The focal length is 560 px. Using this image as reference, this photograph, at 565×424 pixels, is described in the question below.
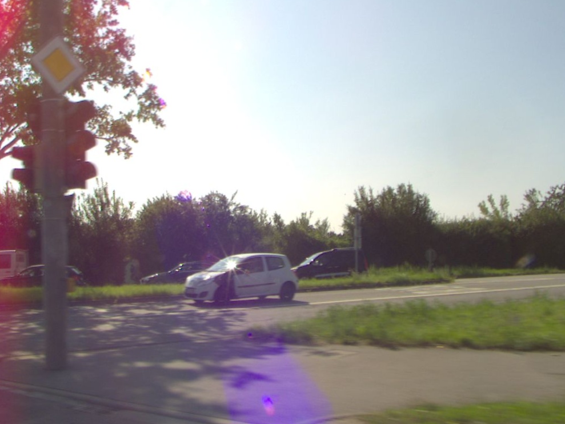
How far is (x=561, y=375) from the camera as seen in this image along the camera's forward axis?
7.40 meters

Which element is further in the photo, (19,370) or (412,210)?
(412,210)

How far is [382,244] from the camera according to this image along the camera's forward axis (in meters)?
42.8

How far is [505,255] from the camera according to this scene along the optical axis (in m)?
45.1

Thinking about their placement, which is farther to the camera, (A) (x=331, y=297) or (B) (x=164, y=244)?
(B) (x=164, y=244)

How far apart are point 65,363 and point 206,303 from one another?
9563 millimetres

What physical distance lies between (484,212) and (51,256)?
4544 centimetres

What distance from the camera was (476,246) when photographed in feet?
145

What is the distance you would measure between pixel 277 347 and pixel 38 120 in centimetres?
504

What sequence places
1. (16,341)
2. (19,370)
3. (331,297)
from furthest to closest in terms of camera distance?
1. (331,297)
2. (16,341)
3. (19,370)

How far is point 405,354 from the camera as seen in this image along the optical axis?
8.64 m

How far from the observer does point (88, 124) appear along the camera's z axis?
7480 millimetres

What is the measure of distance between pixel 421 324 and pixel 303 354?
3045 mm

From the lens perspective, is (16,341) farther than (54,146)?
Yes

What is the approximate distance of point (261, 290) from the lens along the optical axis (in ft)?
55.8

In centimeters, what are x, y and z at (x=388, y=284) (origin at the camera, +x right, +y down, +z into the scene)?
(441, 299, 2414)

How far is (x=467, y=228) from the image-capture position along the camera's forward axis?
147ft

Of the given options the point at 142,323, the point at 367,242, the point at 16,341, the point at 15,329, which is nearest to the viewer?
the point at 16,341

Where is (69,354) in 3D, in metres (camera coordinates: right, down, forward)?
(-3.10, 1.98, 7.76)

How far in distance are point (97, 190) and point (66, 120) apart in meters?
29.0

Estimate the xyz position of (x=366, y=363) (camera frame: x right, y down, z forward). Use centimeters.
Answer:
(115, 202, 778)

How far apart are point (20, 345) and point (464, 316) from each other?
872cm

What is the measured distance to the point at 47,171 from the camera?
291 inches
